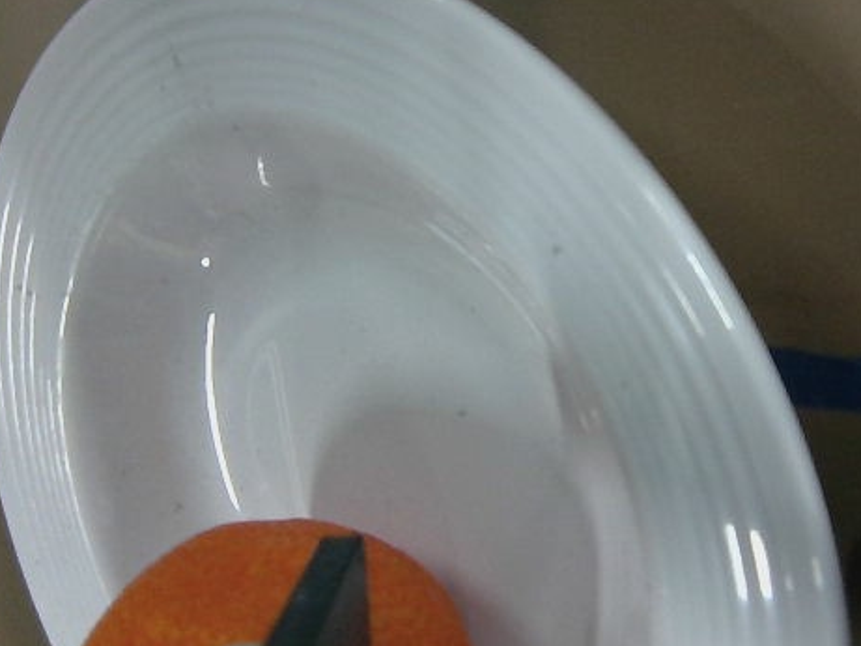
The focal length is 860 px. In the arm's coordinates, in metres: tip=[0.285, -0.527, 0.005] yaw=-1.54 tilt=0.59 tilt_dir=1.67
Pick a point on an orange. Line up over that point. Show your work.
Orange: pixel (217, 592)
Going straight down, the gripper lands at: (613, 561)
Error right in the image ≈ -0.057 m
Error up in the image ≈ -0.002 m
Image right, in the arm's axes = (cos(yaw), sin(yaw)) = (cos(-1.54), sin(-1.54)) = (0.031, -1.000)
Image up, in the arm's axes = (-sin(yaw), cos(yaw)) = (1.000, 0.031)
Move = error right × image right + error up × image up = -0.057 × (0.031, -1.000) + (-0.002) × (1.000, 0.031) = (-0.004, 0.057) m
New position = tip + move = (0.285, -0.527) + (-0.004, 0.057) = (0.281, -0.470) m
Length of the move = √((-0.004)² + 0.057²) = 0.057 m
Lined up to begin with (within 0.02 m)? 0.057 ≥ 0.02, so no
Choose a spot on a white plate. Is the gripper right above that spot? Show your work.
White plate: pixel (325, 256)
Going straight down, the gripper lands at: (613, 561)
Error right in the image ≈ -0.066 m
Error up in the image ≈ 0.053 m
Image right, in the arm's axes = (cos(yaw), sin(yaw)) = (cos(-1.54), sin(-1.54)) = (0.031, -1.000)
Image up, in the arm's axes = (-sin(yaw), cos(yaw)) = (1.000, 0.031)
Move = error right × image right + error up × image up = -0.066 × (0.031, -1.000) + 0.053 × (1.000, 0.031) = (0.051, 0.068) m
New position = tip + move = (0.285, -0.527) + (0.051, 0.068) = (0.336, -0.459) m
Length of the move = √(0.051² + 0.068²) = 0.085 m
Lined up (within 0.02 m)? 0.085 ≥ 0.02, so no
